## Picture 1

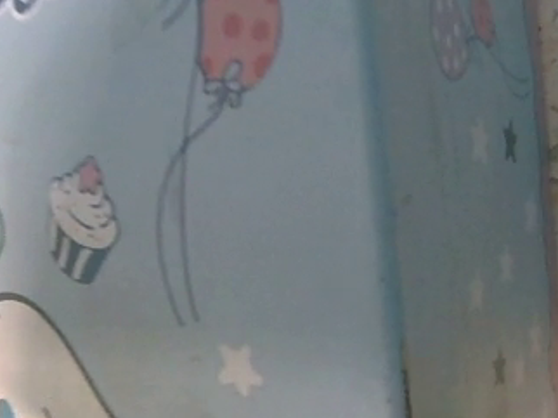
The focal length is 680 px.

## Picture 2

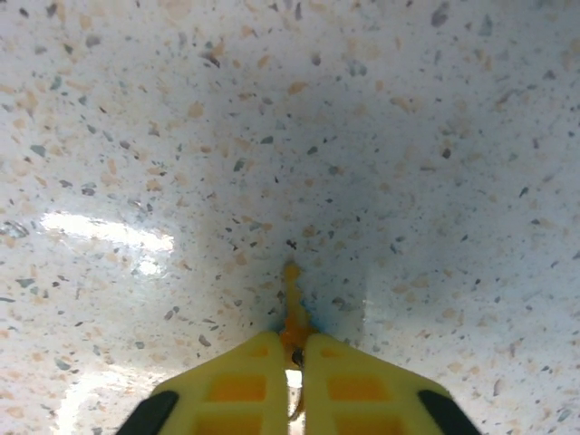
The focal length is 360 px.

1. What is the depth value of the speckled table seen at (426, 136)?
Around 0.078 metres
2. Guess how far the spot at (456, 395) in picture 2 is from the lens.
Around 0.104 metres
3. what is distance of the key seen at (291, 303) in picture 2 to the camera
Around 0.091 metres
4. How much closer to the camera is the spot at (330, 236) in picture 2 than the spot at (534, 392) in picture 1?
0.024 metres
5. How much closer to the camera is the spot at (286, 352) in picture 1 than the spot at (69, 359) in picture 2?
0.023 metres
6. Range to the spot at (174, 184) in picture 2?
Around 0.079 metres
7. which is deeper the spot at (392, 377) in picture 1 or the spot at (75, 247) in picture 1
The spot at (75, 247) in picture 1
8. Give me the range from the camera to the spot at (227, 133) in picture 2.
Around 0.076 metres
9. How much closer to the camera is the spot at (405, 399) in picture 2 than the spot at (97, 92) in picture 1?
0.023 metres
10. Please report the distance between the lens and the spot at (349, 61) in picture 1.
Around 0.065 metres
